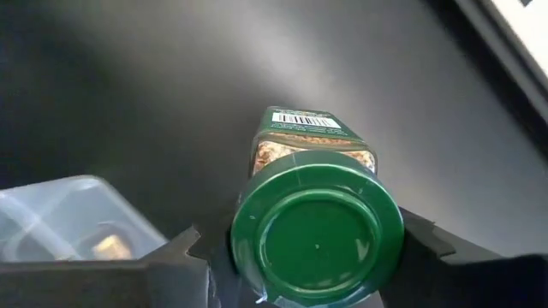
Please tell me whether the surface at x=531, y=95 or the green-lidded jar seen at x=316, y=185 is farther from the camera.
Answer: The surface at x=531, y=95.
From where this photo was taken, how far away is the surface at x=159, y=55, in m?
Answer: 0.224 metres.
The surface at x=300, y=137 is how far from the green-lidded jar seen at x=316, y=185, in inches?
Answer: 1.4 inches.
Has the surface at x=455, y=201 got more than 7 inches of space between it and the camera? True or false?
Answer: True.
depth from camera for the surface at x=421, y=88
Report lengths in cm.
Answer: 22.6 centimetres.
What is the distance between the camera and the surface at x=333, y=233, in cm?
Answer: 7.3 centimetres.
